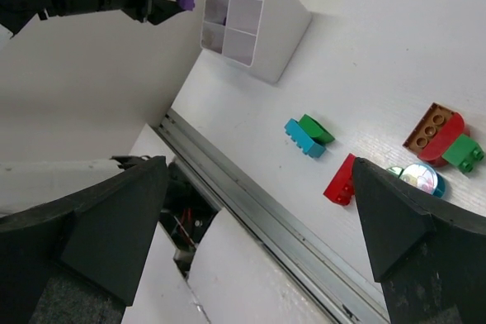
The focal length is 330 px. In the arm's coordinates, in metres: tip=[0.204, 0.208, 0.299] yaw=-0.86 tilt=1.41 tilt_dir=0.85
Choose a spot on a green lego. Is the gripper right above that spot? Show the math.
Green lego: pixel (464, 152)
Spot straight below the gripper: (438, 238)
Offset right in the image ≈ 0.052 m
Offset up in the image ≈ 0.074 m
Image right, in the arm's axes = (cos(yaw), sin(yaw)) = (cos(-0.86), sin(-0.86)) = (0.652, -0.758)
Image up, in the arm's axes = (-sin(yaw), cos(yaw)) = (0.758, 0.652)
Move = offset right × image right + offset up × image up = 0.052 × (0.652, -0.758) + 0.074 × (0.758, 0.652) = (0.090, 0.009) m
Target = tip + move = (0.204, 0.208) + (0.090, 0.009) = (0.294, 0.217) m
Distance to move = √(0.090² + 0.009²) = 0.090 m
Lined up (within 0.02 m)? 0.090 ≥ 0.02, so no
